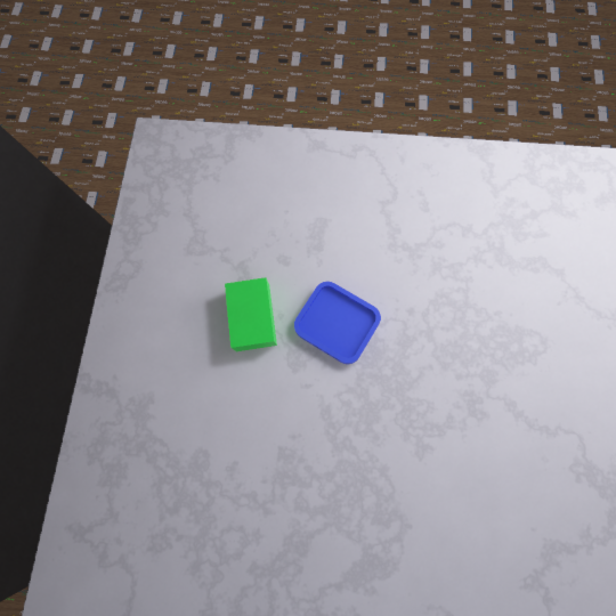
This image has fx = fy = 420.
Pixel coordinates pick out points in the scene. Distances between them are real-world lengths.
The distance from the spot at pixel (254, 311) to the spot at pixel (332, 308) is 4.3 inches.
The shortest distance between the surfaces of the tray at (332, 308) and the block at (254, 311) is 1.1 inches.
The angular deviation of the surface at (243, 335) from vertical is 90 degrees.
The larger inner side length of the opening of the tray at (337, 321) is 3.5 inches.
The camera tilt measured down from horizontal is 75 degrees.
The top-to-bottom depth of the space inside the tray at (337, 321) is 0.3 inches.
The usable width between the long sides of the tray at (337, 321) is 3.0 inches.
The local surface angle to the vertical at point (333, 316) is 90 degrees.
